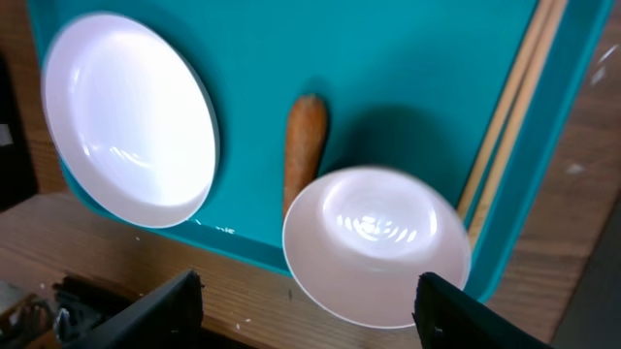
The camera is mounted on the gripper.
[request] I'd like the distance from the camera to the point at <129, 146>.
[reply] Around 30.2 cm
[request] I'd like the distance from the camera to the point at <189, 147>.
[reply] Around 27.7 cm
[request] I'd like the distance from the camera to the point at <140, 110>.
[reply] Around 28.2 cm
